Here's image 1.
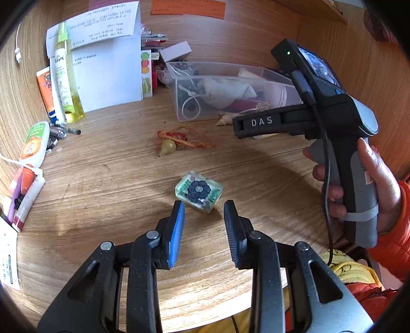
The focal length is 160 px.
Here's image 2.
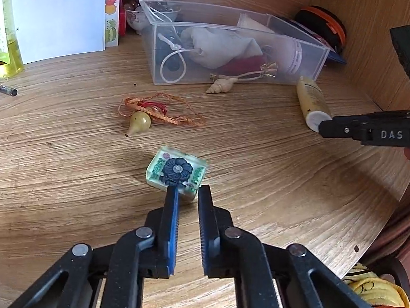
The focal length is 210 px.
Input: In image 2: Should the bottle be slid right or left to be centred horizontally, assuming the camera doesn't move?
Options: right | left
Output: left
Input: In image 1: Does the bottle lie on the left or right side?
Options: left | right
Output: left
